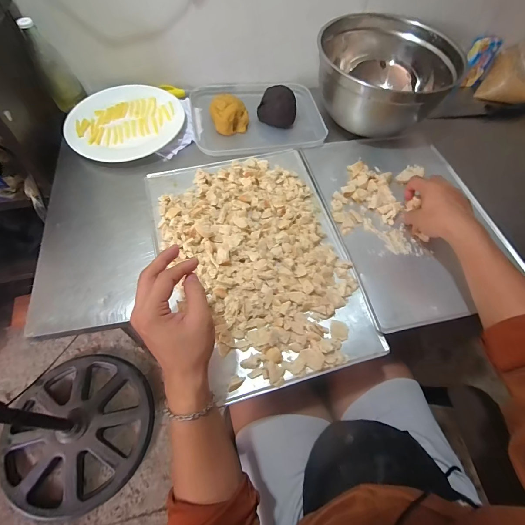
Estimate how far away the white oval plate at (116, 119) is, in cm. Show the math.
Opposite edges: (64, 138), (183, 109)
Physical span ≈ 27.7 cm
Span in pixels = √((183 - 64)² + (138 - 109)²) = 122 px
Focal length ≈ 300 px
Depth = focal length · physical span / span in pixels = 300 · 27.7 / 122 = 68.1 cm
